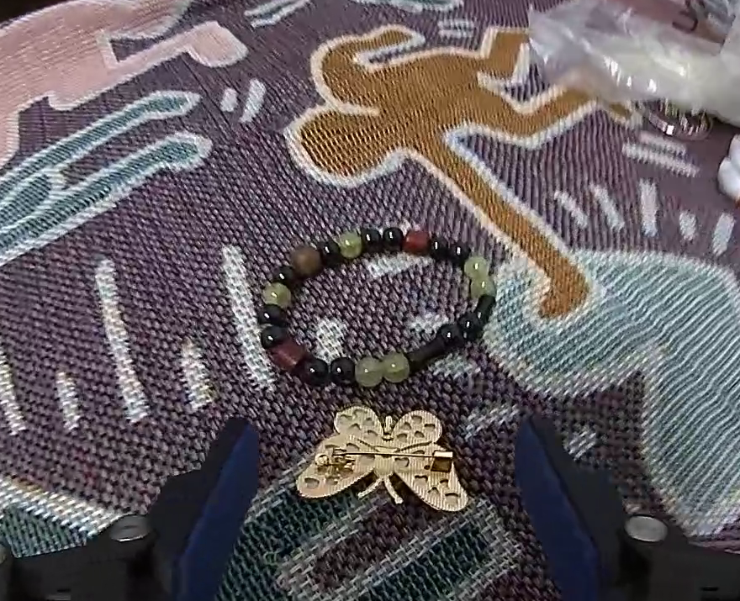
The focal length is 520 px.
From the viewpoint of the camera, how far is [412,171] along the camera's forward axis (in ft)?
0.64

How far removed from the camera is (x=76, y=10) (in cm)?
24.1

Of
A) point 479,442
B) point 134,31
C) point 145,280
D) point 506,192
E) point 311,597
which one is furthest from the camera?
point 134,31

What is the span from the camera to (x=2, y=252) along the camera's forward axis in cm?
16.5

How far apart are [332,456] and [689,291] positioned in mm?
142

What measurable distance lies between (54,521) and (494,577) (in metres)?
0.12

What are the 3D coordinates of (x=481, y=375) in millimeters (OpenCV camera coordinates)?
(32, 22, 147)

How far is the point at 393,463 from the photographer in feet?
0.42

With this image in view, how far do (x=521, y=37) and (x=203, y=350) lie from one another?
0.25 m

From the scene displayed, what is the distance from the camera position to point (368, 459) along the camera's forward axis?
12.9cm

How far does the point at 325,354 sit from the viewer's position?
0.15 meters

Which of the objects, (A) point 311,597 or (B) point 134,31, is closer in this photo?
(A) point 311,597

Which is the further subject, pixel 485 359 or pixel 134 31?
pixel 134 31

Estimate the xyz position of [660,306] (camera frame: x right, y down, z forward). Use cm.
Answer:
(10.3, 0.2, 16.4)

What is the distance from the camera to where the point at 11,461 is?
0.399ft

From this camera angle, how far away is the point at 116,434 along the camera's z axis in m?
0.13

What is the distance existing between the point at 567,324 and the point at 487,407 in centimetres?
4.1
